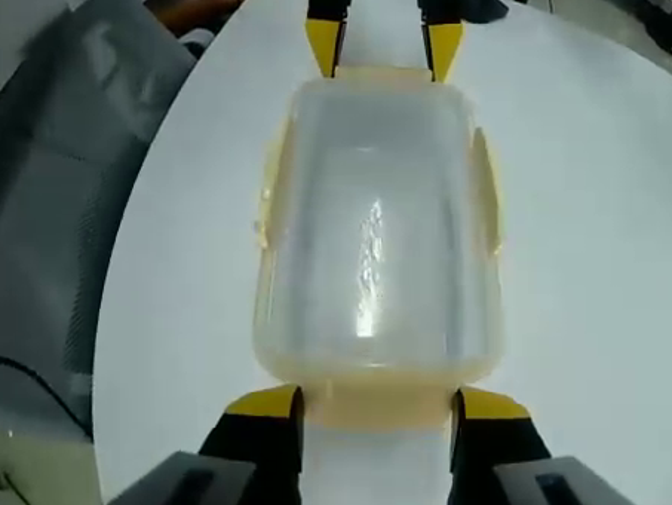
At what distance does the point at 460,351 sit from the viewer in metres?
0.162

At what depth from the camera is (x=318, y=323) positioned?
0.174m

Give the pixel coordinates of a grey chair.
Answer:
(45, 199)

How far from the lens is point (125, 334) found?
0.205 meters

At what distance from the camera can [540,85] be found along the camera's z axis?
0.256m

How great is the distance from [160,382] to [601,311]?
34.2cm

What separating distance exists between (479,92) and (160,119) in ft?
1.136

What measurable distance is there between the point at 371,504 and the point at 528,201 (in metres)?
0.253

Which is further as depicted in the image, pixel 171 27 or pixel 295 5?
pixel 171 27

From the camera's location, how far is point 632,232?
0.635ft

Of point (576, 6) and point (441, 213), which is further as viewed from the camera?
point (576, 6)

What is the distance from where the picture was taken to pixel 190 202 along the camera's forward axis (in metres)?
0.237

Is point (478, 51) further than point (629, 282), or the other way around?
point (478, 51)

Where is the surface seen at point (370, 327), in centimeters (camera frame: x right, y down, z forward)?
(1.8, 4.2, 17.1)

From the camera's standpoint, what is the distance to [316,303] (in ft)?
0.584

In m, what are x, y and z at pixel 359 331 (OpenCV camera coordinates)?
(0.013, 0.044, 0.170)

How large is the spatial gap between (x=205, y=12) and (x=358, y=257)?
2.064 ft

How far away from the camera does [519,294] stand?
19.1cm
